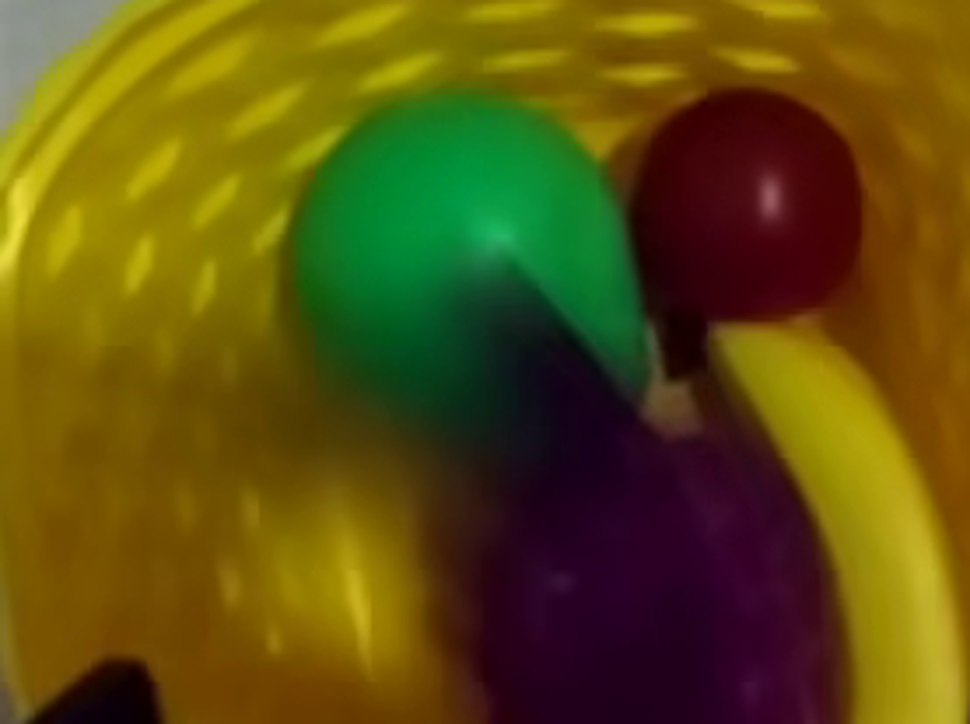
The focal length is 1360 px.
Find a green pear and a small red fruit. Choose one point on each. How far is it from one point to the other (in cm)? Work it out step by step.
Green pear: at (428, 271), depth ≈ 24.1 cm
Small red fruit: at (747, 201), depth ≈ 25.7 cm
Difference across the image ≈ 6.1 cm
Depth difference = 25.7 − 24.1 = 1.6 cm
Straight-line distance = √(difference across the image² + depth difference²) = √(6.1² + 1.6²) = 6.3 cm
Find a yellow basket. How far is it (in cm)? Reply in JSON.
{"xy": [243, 8], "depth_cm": 21.5}
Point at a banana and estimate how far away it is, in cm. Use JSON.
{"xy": [877, 550], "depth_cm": 25.8}
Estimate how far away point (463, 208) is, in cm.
24.2
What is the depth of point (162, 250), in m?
0.238
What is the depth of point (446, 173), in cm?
24.4
